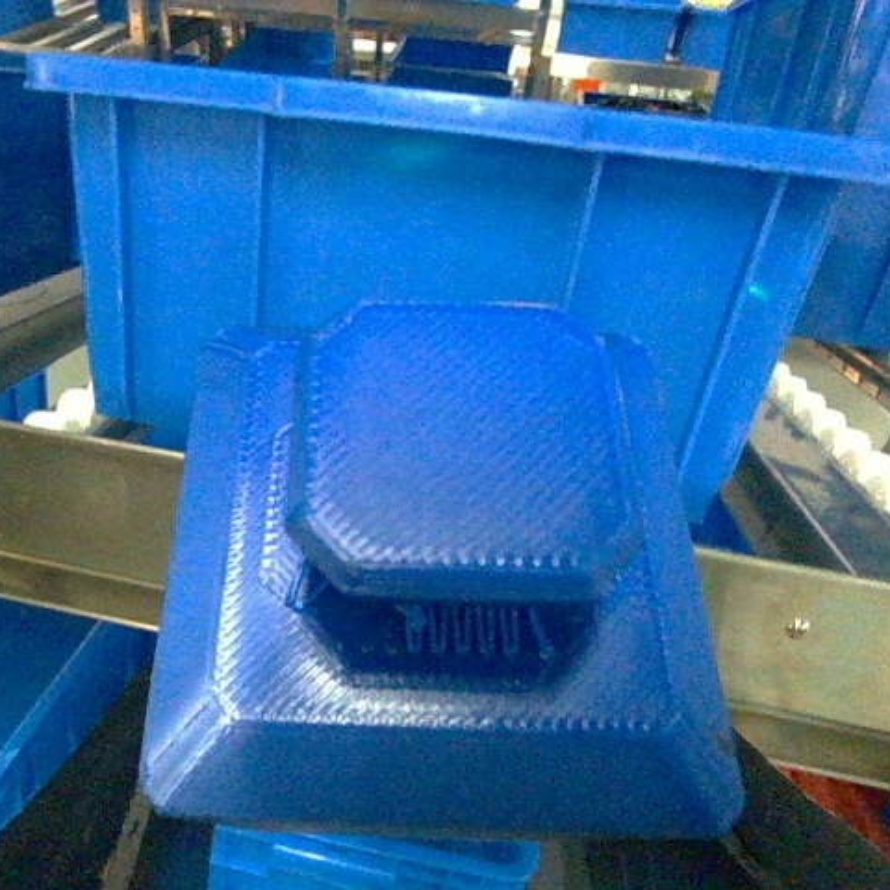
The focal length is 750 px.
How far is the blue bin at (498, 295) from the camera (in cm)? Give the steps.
True size ≈ 30.4 cm
Endpoints: (82, 245), (789, 331)
Size in pixels = sqrt((789 - 82)^2 + (331 - 245)^2) = 712 px
Depth = focal length * true size / size in pixels = 750 * 30.4 / 712 = 32.0 cm
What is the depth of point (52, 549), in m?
0.351
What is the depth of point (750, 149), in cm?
26.2
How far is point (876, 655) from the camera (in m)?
0.289
